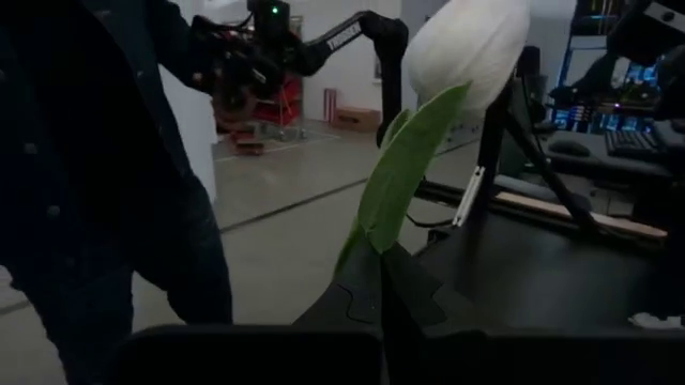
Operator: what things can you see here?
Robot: there's a white flower with green leaves, a dark gripper, a person in dark clothes, a black robot arm, a dark table, a keyboard and some screens.
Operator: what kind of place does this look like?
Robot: a robotics lab or workshop
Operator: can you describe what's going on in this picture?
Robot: a dark gripper is holding a white flower with green leaves up close to the camera. a person in dark clothes stands on the left, and there's a black robot arm behind the flower. to the right is a dark table, with a keyboard and some screens further back.
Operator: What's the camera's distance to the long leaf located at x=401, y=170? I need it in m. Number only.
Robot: 0.10
